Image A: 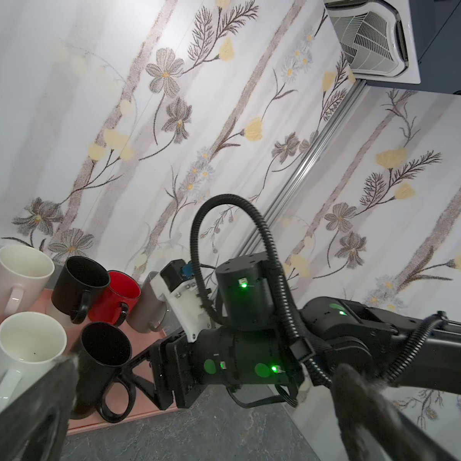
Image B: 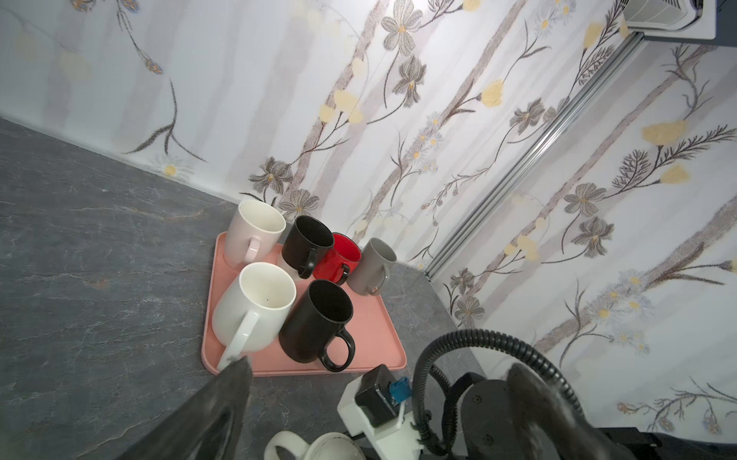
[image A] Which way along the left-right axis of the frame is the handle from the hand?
Left

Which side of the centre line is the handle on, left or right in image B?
Left

